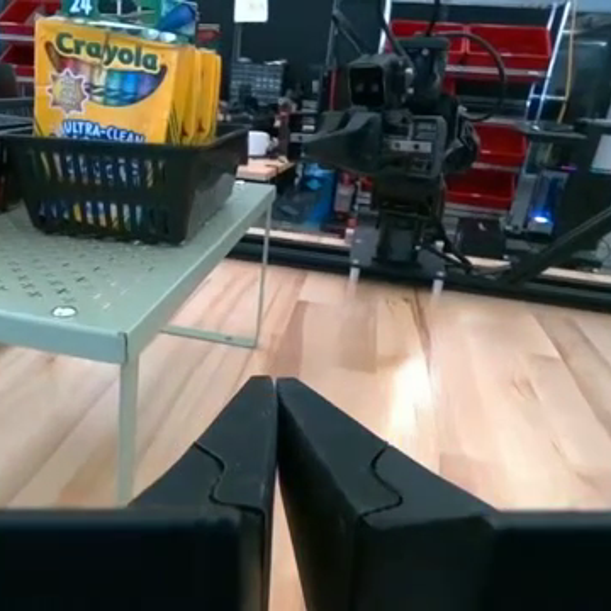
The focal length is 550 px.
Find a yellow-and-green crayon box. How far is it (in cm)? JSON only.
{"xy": [107, 73], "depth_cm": 26.2}
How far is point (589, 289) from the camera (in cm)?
69.9
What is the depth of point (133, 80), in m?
0.261
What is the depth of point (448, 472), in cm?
37.5
